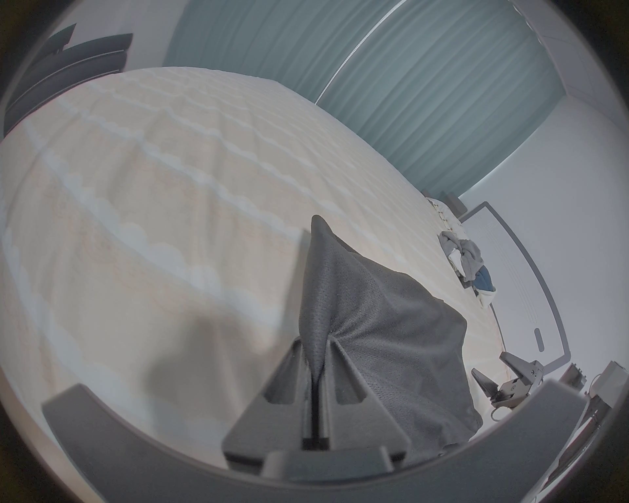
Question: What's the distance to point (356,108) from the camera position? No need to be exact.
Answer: Around 107cm

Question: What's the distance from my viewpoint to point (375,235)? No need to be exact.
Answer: Around 25cm

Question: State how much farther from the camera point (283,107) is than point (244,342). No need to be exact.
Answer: Around 32cm

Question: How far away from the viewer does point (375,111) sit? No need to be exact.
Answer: Around 106cm

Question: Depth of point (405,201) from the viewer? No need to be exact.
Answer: Around 56cm

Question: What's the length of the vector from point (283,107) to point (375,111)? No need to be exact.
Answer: Around 112cm

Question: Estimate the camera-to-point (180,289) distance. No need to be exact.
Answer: Around 8cm

